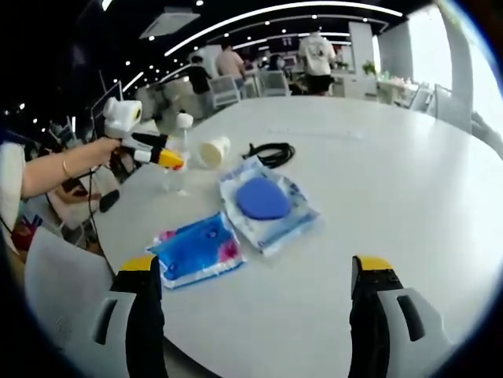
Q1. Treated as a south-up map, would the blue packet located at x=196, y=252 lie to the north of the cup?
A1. Yes.

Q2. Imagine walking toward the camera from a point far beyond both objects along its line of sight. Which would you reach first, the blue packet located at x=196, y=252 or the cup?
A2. The cup.

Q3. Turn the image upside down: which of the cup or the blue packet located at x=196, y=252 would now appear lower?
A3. The cup.

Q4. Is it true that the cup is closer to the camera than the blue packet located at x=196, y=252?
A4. No.

